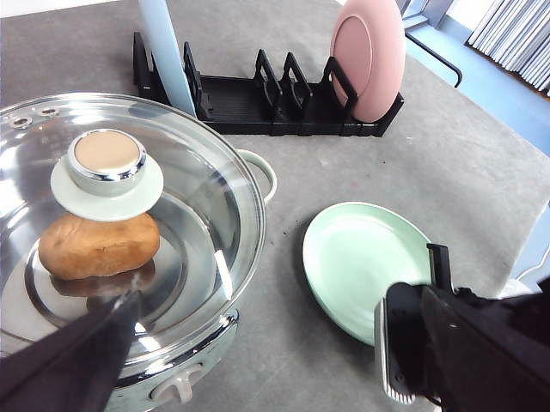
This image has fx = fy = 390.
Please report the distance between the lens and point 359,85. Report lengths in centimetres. 59.8cm.
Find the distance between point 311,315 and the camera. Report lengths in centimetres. 44.1cm.
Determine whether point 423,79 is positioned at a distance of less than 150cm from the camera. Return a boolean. True
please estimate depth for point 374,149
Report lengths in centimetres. 66.7cm.
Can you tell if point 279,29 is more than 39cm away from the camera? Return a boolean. True
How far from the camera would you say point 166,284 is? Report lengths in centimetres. 38.7cm.
